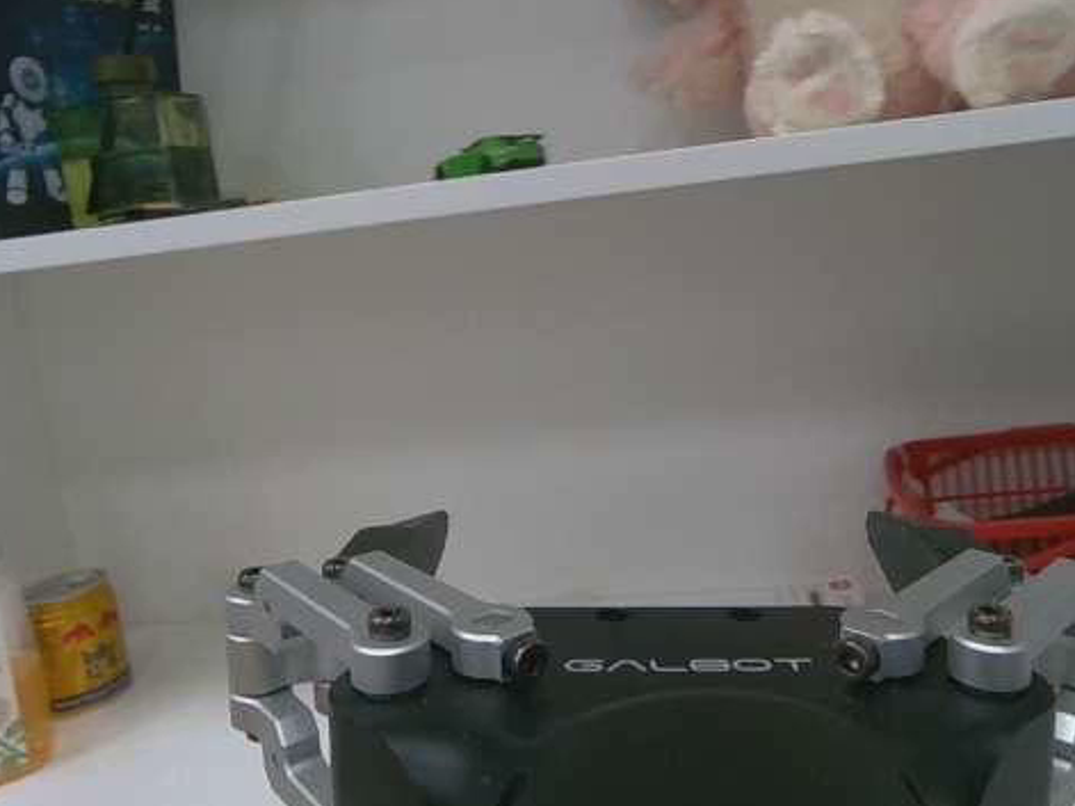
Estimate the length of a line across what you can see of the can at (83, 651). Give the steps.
Real size: about 9.4 cm
Edge pixels: (65, 575), (95, 699)
Size in the image = sqrt((95 - 65)^2 + (699 - 575)^2) = 128 px
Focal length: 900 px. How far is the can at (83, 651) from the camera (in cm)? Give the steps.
Distance = focal length * real size / size in the image = 900 * 9.4 / 128 = 66.1 cm
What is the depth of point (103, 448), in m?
0.79
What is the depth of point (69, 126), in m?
0.61
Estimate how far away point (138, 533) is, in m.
0.79
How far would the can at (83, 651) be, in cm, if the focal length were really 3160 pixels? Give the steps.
Distance = focal length * real size / size in the image = 3160 * 9.4 / 128 = 232.1 cm
